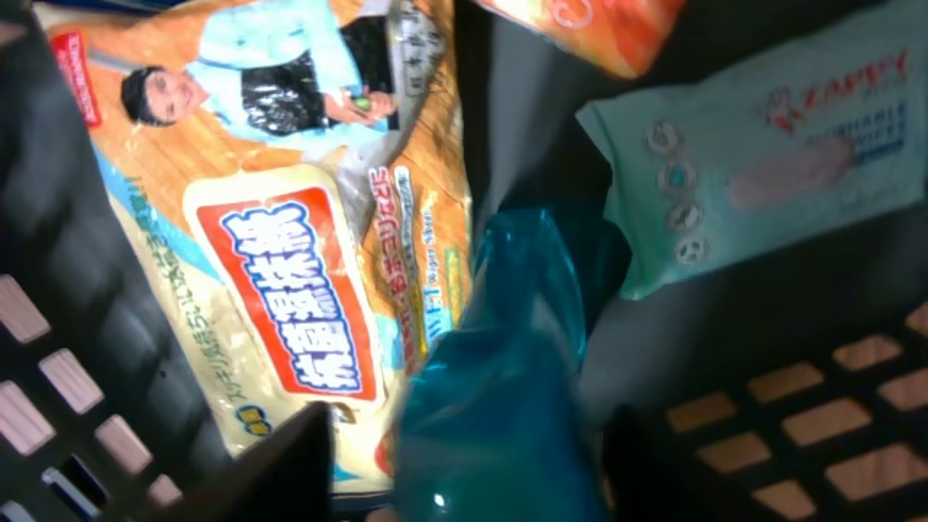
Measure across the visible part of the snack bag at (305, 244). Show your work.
Actual size ≈ 11.4 cm
Opposite edges: (140, 260), (469, 229)
Size in the image = √((469 − 140)² + (260 − 229)²) = 330 px
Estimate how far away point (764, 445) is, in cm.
17.5
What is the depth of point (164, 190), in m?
0.146
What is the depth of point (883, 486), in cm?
15.0
